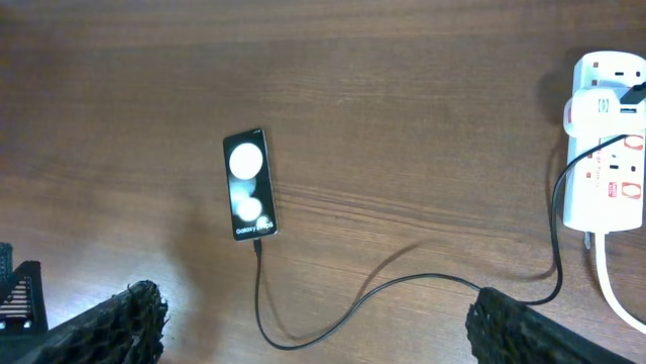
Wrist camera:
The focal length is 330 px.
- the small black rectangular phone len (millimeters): 163
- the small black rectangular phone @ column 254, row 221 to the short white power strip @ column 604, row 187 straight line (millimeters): 428
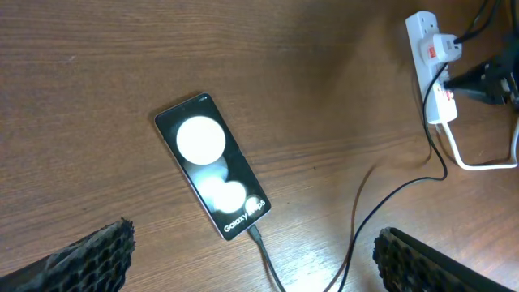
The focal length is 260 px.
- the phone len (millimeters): 164
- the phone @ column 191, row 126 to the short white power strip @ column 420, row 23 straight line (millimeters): 453
